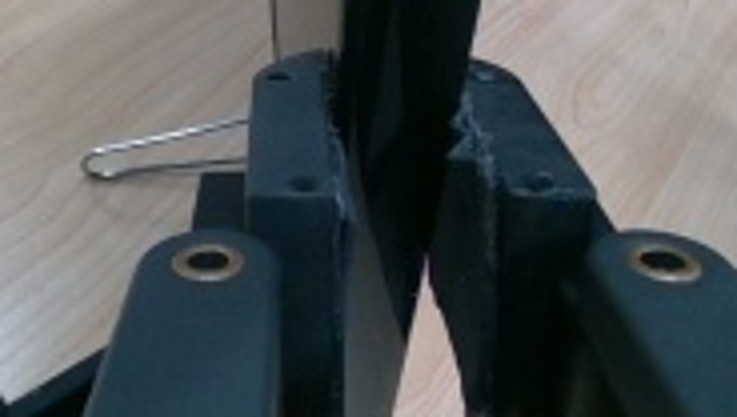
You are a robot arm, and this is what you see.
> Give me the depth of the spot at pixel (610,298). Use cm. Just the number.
7
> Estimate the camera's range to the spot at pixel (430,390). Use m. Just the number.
0.31
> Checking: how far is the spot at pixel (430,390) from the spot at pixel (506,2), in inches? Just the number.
9
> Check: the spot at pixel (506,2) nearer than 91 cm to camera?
yes
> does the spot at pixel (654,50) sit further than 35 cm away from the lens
yes
